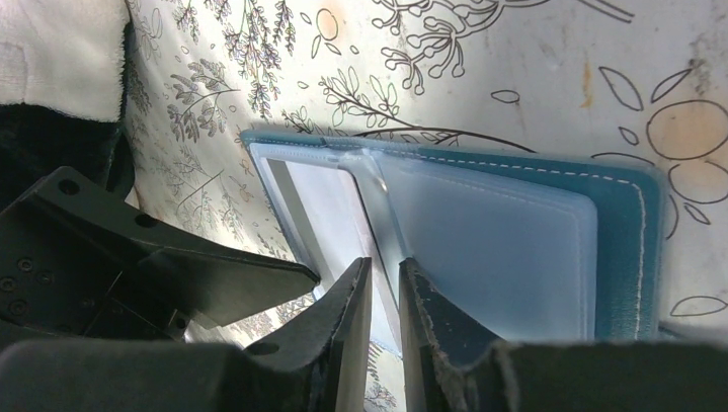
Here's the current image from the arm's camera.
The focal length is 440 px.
Please report the distance between the lens and the spot at pixel [65, 201]. Use centimeters.
18.6 cm

Tell me the distance between the camera and the spot at pixel [107, 137]. Use centimeters.
27.8 cm

Along the optical axis, what's the offset from the spot at pixel [669, 58] to the spot at pixel [55, 7] in centimeters?
14.6 cm

is the spot at pixel [698, 298] nearer to camera compared to the spot at pixel [188, 241]
Answer yes or no.
yes

Now find how far the spot at pixel [55, 7] is from the spot at pixel [669, 58]. Use centimeters.
25.6 cm

What is the true 3D distance from the spot at pixel [107, 137] to the spot at pixel [188, 241] in centimeters?
13.0 cm

Compute the depth of the spot at pixel [334, 80] in camera coordinates. Use centimeters.
13.7 cm

What is the direct line distance between the spot at pixel [334, 80] and the spot at pixel [65, 201] in centimeters?
12.9 cm

